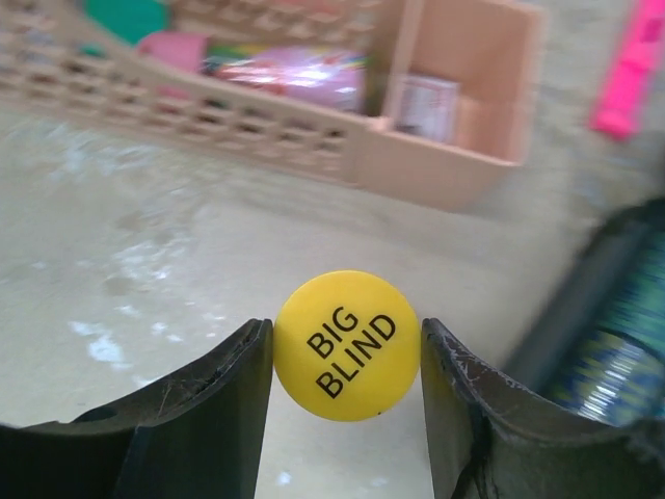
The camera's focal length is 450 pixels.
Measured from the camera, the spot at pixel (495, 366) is 26.7 centimeters away.
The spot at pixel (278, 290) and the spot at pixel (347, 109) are 11.1 centimeters apart.
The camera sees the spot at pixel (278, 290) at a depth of 26.9 centimeters.
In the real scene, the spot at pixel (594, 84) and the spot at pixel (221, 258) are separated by 28.2 centimeters, point to point.
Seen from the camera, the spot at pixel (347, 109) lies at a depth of 24.0 centimeters.
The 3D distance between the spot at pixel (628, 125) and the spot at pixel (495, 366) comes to 18.8 centimeters.
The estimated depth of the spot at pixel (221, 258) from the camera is 27.1 centimeters.
